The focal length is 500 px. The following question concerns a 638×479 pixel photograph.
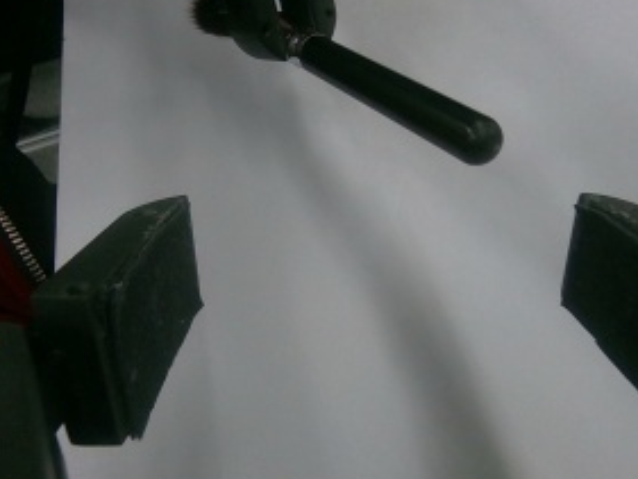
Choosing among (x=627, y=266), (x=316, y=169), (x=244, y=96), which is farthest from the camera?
(x=244, y=96)

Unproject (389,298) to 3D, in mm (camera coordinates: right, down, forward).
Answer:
(25, 21, 173)

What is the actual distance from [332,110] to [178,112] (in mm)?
78

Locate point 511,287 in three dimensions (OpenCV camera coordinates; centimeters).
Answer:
(6.7, 1.6, 16.7)

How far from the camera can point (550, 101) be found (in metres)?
0.208

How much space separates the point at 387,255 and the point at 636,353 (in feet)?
0.351

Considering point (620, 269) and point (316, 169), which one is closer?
point (620, 269)

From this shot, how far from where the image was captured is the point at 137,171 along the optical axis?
230mm

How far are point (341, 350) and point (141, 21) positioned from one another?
0.789ft

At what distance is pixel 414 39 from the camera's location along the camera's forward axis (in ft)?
0.807

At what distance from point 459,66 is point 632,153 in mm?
86

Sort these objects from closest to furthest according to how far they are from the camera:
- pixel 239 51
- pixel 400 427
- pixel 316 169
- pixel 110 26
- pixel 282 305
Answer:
pixel 400 427, pixel 282 305, pixel 316 169, pixel 239 51, pixel 110 26

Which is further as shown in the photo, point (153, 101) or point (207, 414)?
point (153, 101)

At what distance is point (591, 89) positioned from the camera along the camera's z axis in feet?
0.680

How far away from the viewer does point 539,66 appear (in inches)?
8.67

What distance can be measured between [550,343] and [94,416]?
0.134 metres

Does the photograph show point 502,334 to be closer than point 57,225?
Yes

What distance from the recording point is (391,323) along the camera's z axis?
0.168m

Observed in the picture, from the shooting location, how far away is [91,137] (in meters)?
0.249

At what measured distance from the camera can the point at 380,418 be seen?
152mm

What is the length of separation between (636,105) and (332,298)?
0.496 feet

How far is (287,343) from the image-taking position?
0.171 m

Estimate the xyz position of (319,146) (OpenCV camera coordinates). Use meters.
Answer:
(0.000, -0.041, 0.218)
